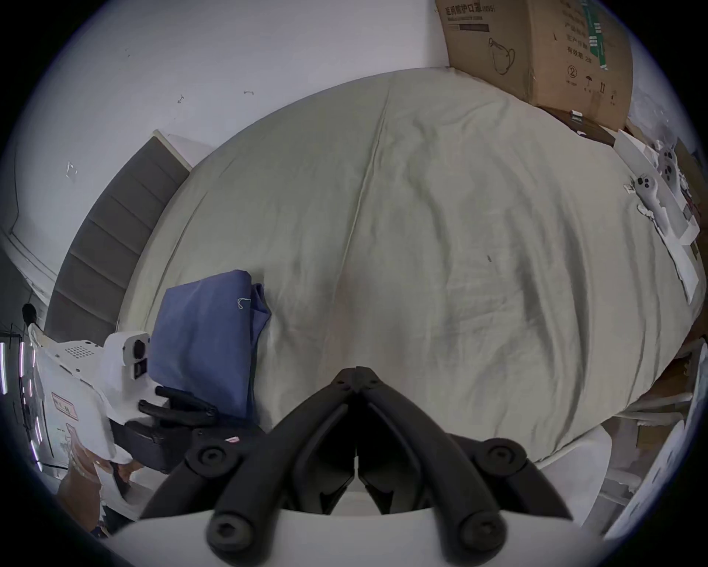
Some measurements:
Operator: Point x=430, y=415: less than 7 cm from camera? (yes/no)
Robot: No
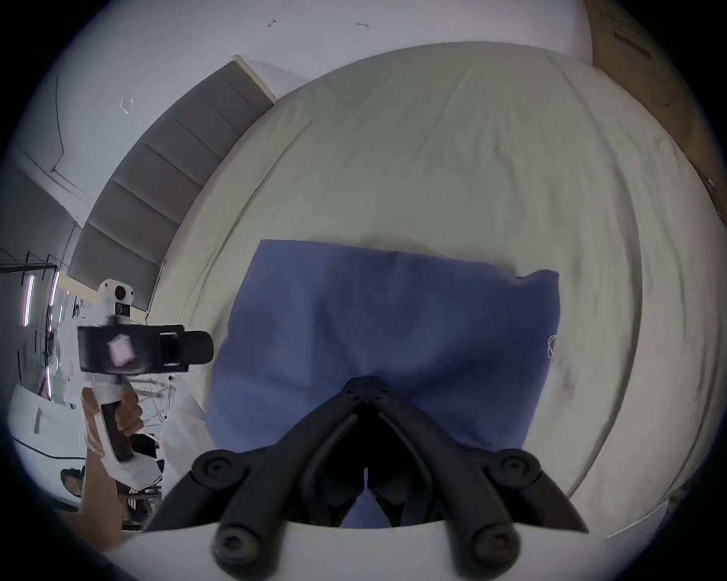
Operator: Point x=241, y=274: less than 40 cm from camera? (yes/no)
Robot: Yes
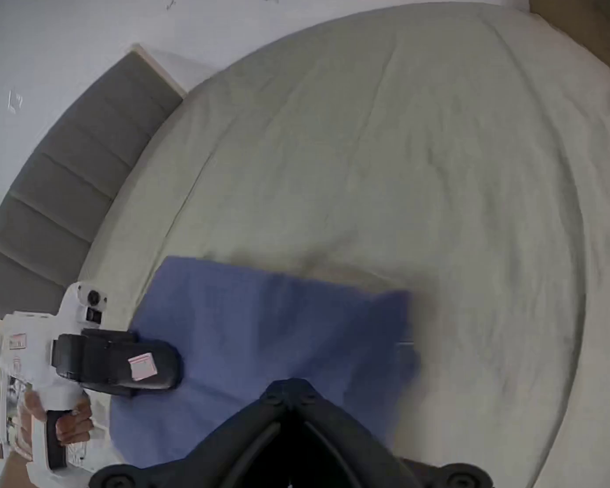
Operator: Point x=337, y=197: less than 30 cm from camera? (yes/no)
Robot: Yes
